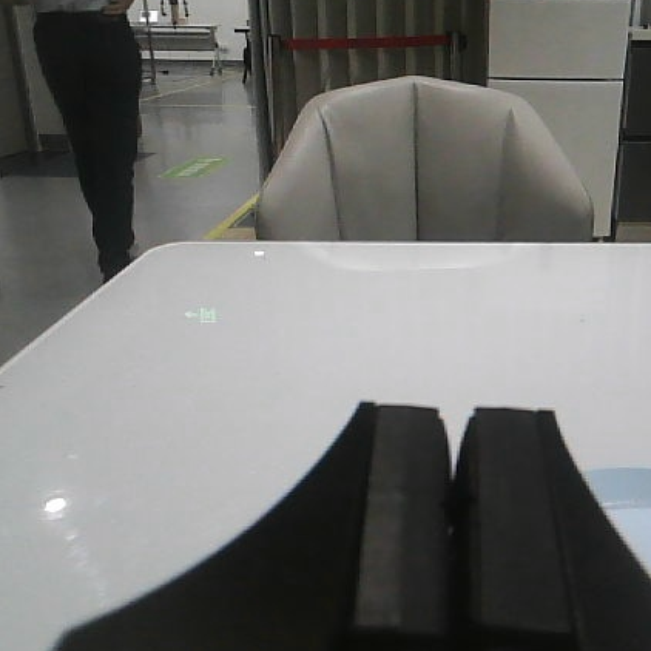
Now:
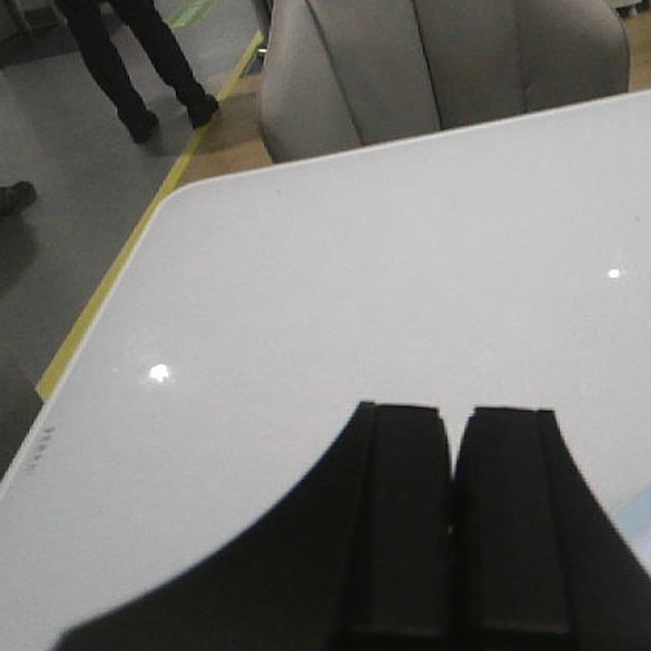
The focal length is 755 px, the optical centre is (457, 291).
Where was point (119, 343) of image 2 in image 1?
[83, 339]
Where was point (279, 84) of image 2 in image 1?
[284, 185]
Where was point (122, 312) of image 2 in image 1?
[92, 319]
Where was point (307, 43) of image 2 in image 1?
[316, 159]
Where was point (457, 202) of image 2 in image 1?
[426, 289]
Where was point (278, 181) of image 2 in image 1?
[266, 251]
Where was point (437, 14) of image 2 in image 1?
[434, 162]
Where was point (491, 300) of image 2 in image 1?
[444, 355]
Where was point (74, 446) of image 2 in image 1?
[18, 404]
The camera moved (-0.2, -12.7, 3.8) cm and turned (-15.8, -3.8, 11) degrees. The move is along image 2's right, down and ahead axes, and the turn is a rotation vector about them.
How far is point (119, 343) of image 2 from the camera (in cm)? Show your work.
In image 1: (83, 339)
Lens distortion: small
With the camera's turn undone = (83, 339) rotated by (15.8, 3.8, -11) degrees = (137, 197)
Parallax in y = 197 − 343 = -146 px
Pixels from centre = 197 − 291 = -94 px
Depth = (focal length × move down − pixels from centre × move ahead) / parallax = (755 × (-12.7) − (-94) × 3.8) / (-146) = (-9588.5 − (-357.2)) / (-146) = -9231.3 / (-146) = 63.2 cm
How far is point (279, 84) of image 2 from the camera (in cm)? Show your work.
In image 1: (284, 185)
Lens distortion: small
With the camera's turn undone = (284, 185) rotated by (15.8, 3.8, -11) degrees = (286, -3)
Parallax in y = -3 − 84 = -87 px
Pixels from centre = -3 − 291 = -294 px
Depth = (focal length × move down − pixels from centre × move ahead) / parallax = (755 × (-12.7) − (-294) × 3.8) / (-87) = (-9588.5 − (-1117.2)) / (-87) = -8471.3 / (-87) = 97.4 cm
